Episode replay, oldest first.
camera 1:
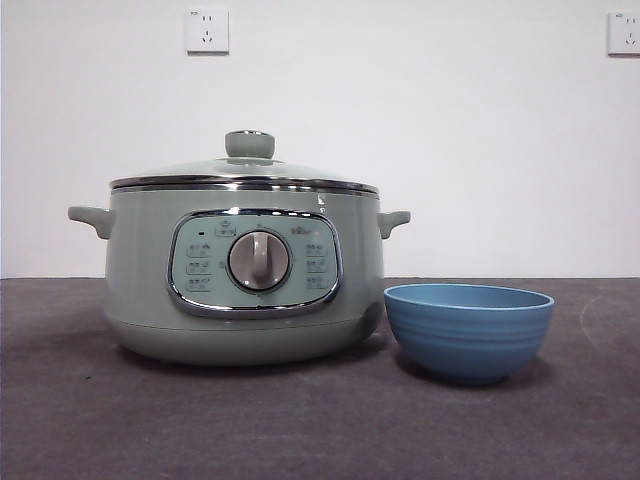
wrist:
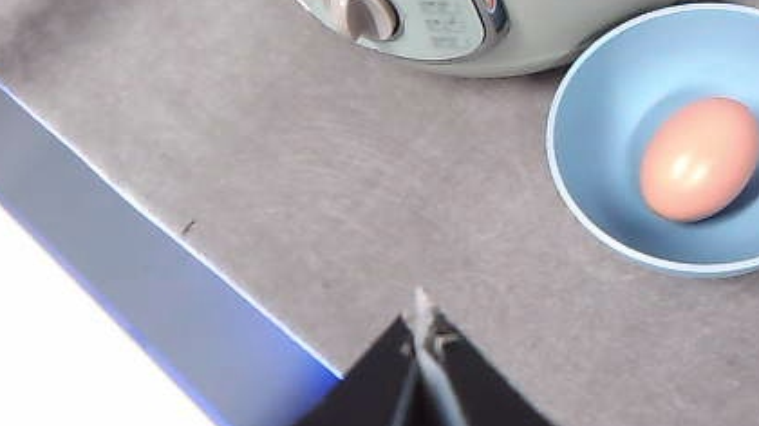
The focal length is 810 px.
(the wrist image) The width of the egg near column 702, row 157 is fifty-seven millimetres.
